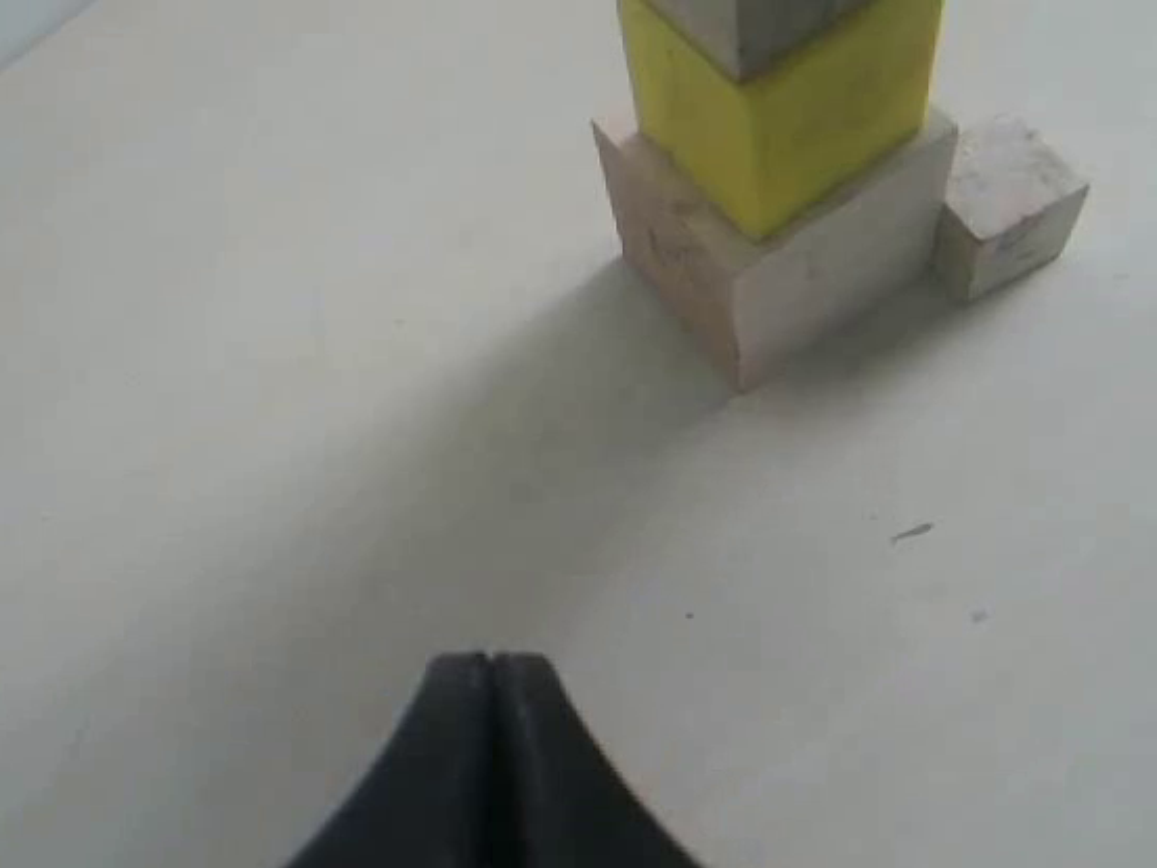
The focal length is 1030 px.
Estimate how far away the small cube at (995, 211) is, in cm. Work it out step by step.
True size ~ 4.3 cm
Edge pixels: (949, 199), (1070, 230)
Size in pixels = sqrt((1070 - 949)**2 + (230 - 199)**2) = 125 px
Distance = focal length * true size / size in pixels = 1030 * 4.3 / 125 = 35.4 cm
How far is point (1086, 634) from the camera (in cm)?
31.4
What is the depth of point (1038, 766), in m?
0.304
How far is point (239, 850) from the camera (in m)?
0.359
